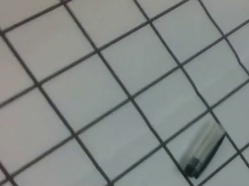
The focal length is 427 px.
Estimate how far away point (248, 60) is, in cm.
40.6
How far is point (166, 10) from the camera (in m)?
0.383
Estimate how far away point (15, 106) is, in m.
0.317
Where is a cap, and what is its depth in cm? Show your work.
Location: (203, 152)
Opposite edges: (191, 141), (213, 156)
Apparent span = sqrt((213 - 191)**2 + (156 - 141)**2) = 27 px
Actual span ~ 2.3 cm
Depth = focal length * actual span / apparent span = 427 * 2.3 / 27 = 36.4 cm
